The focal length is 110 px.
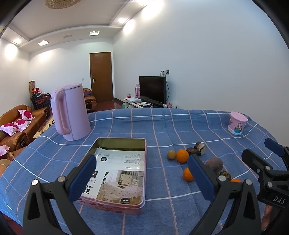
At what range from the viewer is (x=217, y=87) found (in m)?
1.001

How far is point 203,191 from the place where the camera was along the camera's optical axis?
64 millimetres

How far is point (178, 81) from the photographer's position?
1.507 m

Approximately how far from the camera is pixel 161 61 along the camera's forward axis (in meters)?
1.699

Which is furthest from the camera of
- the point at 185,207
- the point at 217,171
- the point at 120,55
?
the point at 120,55

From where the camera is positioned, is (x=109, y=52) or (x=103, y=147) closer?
(x=103, y=147)

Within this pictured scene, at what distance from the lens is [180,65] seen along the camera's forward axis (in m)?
1.379

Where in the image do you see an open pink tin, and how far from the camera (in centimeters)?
(124, 206), 13.6 centimeters

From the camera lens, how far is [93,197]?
17.6 cm

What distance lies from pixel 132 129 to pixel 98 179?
0.262m

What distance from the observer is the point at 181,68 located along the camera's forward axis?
4.556 ft

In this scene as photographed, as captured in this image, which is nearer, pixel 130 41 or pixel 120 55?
pixel 130 41

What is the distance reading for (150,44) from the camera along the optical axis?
5.899ft

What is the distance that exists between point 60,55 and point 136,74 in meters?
3.113

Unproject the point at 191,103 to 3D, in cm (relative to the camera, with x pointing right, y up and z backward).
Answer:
(69.7, 27.4, -141.6)

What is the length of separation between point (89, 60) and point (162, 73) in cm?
318.2

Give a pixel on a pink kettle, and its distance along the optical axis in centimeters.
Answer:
(69, 112), 34.3 centimeters

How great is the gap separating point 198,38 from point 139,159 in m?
1.543

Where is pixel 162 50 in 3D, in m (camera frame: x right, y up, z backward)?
(0.363, 1.254, -1.588)
